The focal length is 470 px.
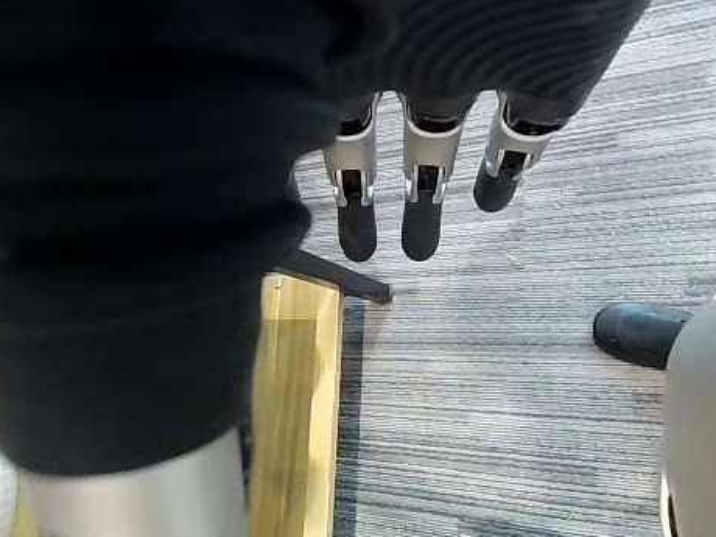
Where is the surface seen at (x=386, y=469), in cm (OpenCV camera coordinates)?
(3.7, 25.5, 60.0)

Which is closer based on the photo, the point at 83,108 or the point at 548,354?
the point at 83,108

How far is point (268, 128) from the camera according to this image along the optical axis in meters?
0.049

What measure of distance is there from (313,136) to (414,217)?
0.122 m

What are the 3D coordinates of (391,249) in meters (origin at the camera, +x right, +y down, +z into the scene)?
(0.046, -0.026, 0.646)

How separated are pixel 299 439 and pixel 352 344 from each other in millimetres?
147

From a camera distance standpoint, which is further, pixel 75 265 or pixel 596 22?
pixel 596 22

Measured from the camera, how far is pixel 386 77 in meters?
0.077

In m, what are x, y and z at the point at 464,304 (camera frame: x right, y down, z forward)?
(0.134, 0.045, 0.586)

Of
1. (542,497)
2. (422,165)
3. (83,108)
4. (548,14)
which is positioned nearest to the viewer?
(83,108)

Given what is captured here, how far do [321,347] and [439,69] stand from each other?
50.6 centimetres

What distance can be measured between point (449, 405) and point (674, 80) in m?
0.459

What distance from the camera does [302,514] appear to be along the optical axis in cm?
53.9

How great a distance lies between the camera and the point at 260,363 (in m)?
0.592

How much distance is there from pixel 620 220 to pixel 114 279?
566 mm

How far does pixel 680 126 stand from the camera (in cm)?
49.6

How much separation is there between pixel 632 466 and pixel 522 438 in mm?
114

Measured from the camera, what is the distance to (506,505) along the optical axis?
526mm

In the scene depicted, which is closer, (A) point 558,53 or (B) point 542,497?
(A) point 558,53

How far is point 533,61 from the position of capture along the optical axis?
7.6 centimetres

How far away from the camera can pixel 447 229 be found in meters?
0.611

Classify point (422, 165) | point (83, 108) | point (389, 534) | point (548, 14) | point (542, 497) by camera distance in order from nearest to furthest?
point (83, 108) → point (548, 14) → point (422, 165) → point (542, 497) → point (389, 534)

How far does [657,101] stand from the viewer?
1.676ft
